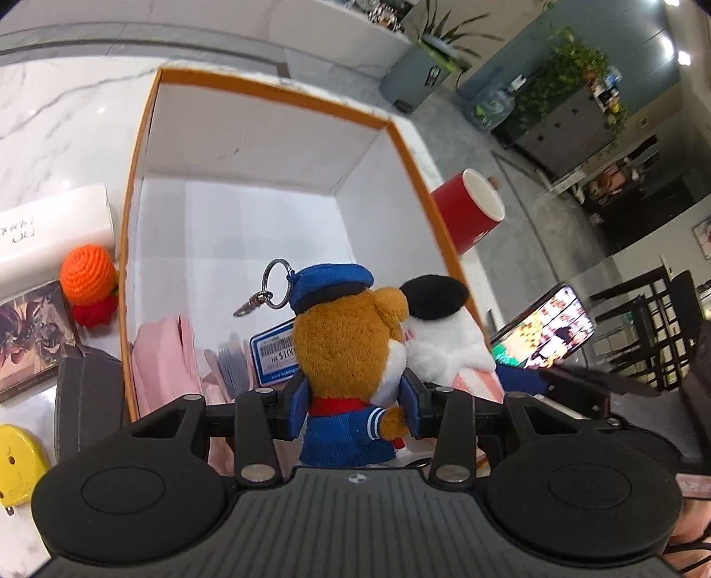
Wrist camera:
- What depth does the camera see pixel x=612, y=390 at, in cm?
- The depth is 15.2 cm.
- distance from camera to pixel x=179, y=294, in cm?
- Roughly 21.7 cm.
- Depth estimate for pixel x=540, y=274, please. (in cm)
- About 170.0 cm.
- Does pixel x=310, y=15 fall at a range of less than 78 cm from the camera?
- no
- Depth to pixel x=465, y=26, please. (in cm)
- 140.4 cm or so.
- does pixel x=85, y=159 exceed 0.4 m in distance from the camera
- no
